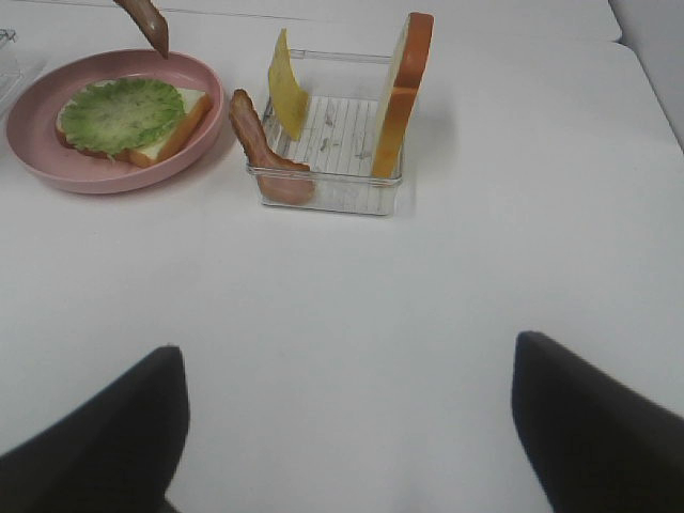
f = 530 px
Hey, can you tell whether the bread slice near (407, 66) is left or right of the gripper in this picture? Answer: Right.
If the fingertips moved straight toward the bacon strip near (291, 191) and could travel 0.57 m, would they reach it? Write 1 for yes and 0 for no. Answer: 1
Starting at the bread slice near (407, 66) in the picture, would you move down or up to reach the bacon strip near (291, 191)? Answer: Down.
